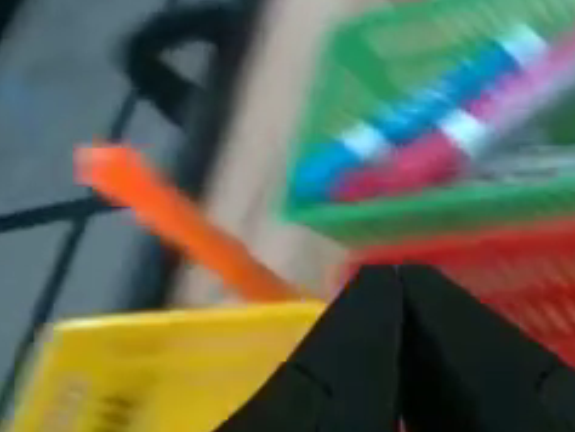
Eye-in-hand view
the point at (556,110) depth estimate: 29.1cm.
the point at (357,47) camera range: 36.4cm.
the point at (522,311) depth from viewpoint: 27.1cm.
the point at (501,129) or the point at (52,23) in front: The point at (501,129).
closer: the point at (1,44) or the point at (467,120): The point at (467,120).
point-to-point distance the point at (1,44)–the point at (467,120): 335.5cm.
